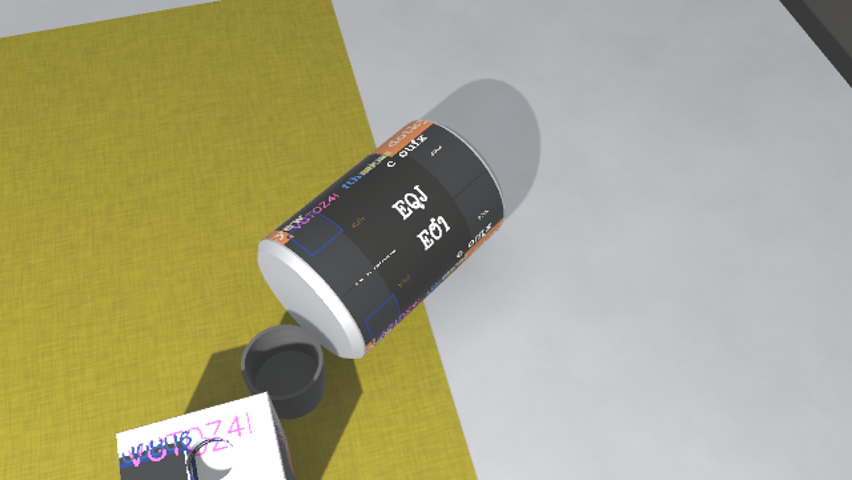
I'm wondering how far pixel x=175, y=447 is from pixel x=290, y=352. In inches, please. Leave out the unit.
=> 3.5
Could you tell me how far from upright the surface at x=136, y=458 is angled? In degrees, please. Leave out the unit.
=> 90
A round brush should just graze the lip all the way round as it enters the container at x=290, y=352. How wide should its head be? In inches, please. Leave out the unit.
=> 1.4
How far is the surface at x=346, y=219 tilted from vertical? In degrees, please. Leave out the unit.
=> 88
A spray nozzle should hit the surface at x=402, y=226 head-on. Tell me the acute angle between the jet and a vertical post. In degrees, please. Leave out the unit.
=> 29
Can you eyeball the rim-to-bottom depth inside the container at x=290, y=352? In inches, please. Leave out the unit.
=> 0.9
